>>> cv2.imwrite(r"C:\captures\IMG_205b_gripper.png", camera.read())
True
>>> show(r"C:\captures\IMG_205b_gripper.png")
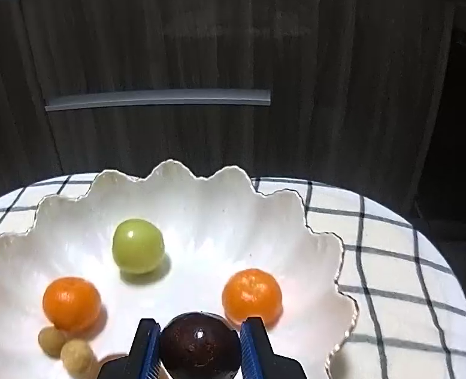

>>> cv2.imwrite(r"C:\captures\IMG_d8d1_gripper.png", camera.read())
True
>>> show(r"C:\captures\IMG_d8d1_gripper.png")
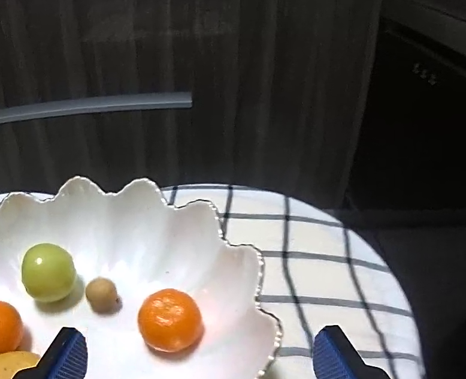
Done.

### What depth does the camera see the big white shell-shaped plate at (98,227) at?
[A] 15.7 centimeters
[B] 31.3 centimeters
[B] 31.3 centimeters

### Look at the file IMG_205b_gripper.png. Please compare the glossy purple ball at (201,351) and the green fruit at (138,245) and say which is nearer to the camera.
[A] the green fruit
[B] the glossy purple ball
[B] the glossy purple ball

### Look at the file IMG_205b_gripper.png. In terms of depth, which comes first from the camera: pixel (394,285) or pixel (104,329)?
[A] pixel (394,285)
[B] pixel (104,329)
[B] pixel (104,329)

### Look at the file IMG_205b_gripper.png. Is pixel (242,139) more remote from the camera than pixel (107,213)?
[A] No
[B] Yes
[B] Yes

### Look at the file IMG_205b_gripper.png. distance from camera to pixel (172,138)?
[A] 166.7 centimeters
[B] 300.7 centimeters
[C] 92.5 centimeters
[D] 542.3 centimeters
[C] 92.5 centimeters

